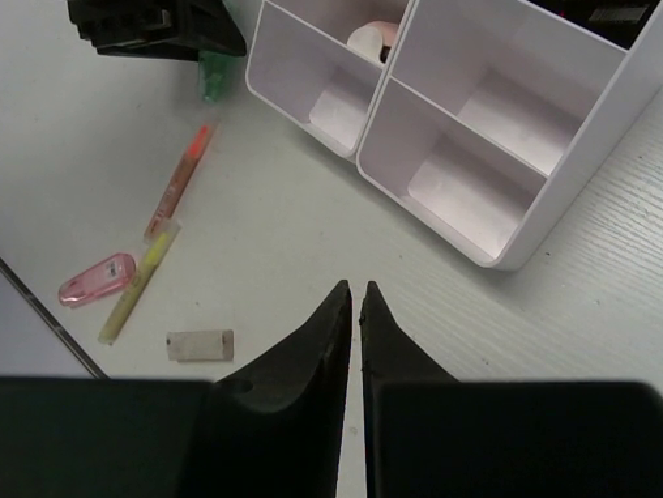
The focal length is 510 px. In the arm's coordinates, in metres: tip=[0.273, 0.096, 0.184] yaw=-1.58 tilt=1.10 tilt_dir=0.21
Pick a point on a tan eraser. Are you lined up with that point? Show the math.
Tan eraser: at (214, 344)
Where the gripper would land if it went straight down: (483, 309)
Error right in the image ≈ -0.194 m
Error up in the image ≈ -0.025 m
Image right, in the arm's axes = (cos(yaw), sin(yaw)) = (cos(-1.58), sin(-1.58)) = (-0.009, -1.000)
Image up, in the arm's axes = (-sin(yaw), cos(yaw)) = (1.000, -0.009)
Move = error right * image right + error up * image up = -0.194 * (-0.009, -1.000) + (-0.025) * (1.000, -0.009) = (-0.023, 0.194) m
Goal = tip + move = (0.273, 0.096) + (-0.023, 0.194) = (0.250, 0.290) m
Distance to move = sqrt((-0.023)^2 + 0.194^2) = 0.195 m
Lined up (within 0.02 m)? 0.195 >= 0.02, so no
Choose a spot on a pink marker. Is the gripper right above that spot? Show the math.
Pink marker: at (110, 276)
Where the gripper would land if it went straight down: (483, 309)
Error right in the image ≈ -0.305 m
Error up in the image ≈ 0.027 m
Image right, in the arm's axes = (cos(yaw), sin(yaw)) = (cos(-1.58), sin(-1.58)) = (-0.009, -1.000)
Image up, in the arm's axes = (-sin(yaw), cos(yaw)) = (1.000, -0.009)
Move = error right * image right + error up * image up = -0.305 * (-0.009, -1.000) + 0.027 * (1.000, -0.009) = (0.030, 0.305) m
Goal = tip + move = (0.273, 0.096) + (0.030, 0.305) = (0.303, 0.401) m
Distance to move = sqrt(0.030^2 + 0.305^2) = 0.306 m
Lined up (within 0.02 m)? 0.306 >= 0.02, so no
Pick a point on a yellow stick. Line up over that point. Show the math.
Yellow stick: at (127, 302)
Where the gripper would land if it went straight down: (483, 309)
Error right in the image ≈ -0.291 m
Error up in the image ≈ 0.005 m
Image right, in the arm's axes = (cos(yaw), sin(yaw)) = (cos(-1.58), sin(-1.58)) = (-0.009, -1.000)
Image up, in the arm's axes = (-sin(yaw), cos(yaw)) = (1.000, -0.009)
Move = error right * image right + error up * image up = -0.291 * (-0.009, -1.000) + 0.005 * (1.000, -0.009) = (0.008, 0.291) m
Goal = tip + move = (0.273, 0.096) + (0.008, 0.291) = (0.281, 0.387) m
Distance to move = sqrt(0.008^2 + 0.291^2) = 0.291 m
Already lined up (within 0.02 m)? 0.291 >= 0.02, so no
